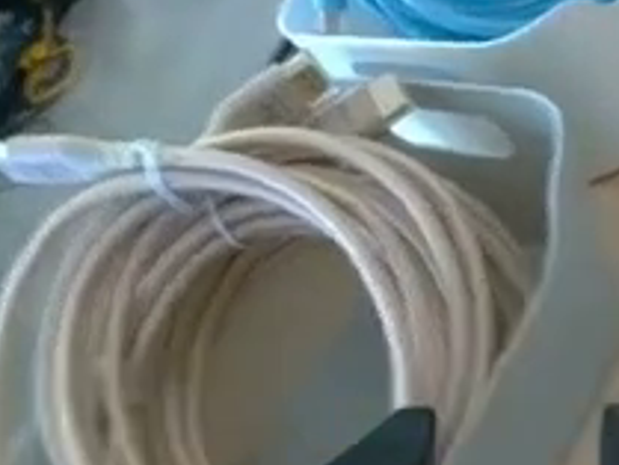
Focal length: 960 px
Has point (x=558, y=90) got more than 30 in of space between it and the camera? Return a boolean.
false
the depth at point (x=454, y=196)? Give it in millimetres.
312 mm
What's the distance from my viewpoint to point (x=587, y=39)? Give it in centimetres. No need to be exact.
33 cm
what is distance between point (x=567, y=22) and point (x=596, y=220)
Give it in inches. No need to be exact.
3 in
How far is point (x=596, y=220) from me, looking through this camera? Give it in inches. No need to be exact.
12 in
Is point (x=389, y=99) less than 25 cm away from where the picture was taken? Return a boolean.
false
